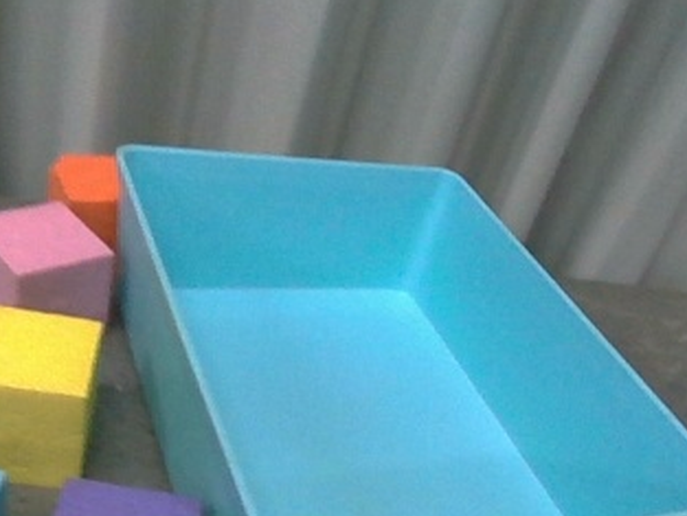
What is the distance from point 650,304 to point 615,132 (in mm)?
154

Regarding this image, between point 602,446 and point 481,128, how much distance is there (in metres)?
0.324

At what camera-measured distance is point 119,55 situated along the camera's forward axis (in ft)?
2.070

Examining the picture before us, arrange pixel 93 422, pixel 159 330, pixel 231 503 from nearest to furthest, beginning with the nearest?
pixel 231 503
pixel 159 330
pixel 93 422

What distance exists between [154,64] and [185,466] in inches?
14.13

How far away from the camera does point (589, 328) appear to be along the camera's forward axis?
48.4 cm

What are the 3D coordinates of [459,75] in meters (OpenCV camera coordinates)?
(0.086, -0.133, 0.661)

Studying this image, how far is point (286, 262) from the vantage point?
24.22 inches

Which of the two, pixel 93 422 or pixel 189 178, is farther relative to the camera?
pixel 189 178

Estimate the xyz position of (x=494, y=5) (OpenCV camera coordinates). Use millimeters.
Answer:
(108, -177, 639)

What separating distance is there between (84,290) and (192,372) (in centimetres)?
15.0

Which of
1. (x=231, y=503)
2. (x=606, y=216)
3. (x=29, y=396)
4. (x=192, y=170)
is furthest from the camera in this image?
(x=606, y=216)

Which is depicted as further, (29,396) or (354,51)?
(354,51)

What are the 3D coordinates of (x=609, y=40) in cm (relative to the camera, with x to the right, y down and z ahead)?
(19.8, -16.0, 66.5)

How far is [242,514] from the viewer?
1.013 feet

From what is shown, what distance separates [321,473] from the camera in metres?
0.474

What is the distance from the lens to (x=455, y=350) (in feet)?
1.976

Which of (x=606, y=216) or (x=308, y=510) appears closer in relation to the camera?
(x=308, y=510)

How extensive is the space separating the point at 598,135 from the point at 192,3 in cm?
34.1

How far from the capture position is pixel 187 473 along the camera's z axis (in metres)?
0.400

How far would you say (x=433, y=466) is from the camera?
1.651 feet

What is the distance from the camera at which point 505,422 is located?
1.788ft

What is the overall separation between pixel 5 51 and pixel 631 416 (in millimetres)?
487
